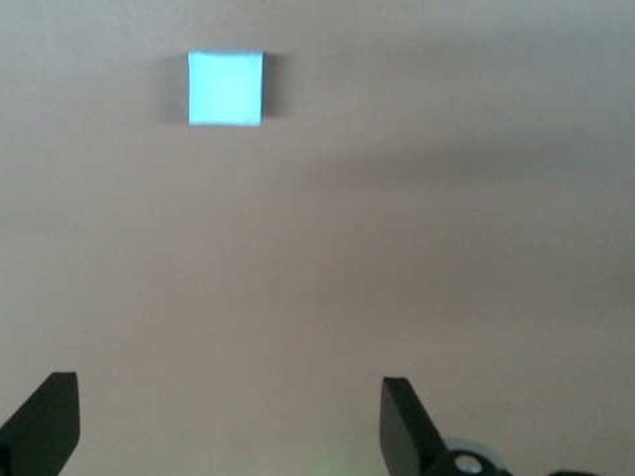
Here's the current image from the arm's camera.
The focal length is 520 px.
Width-wise, the blue block comes in at 6.0 cm.
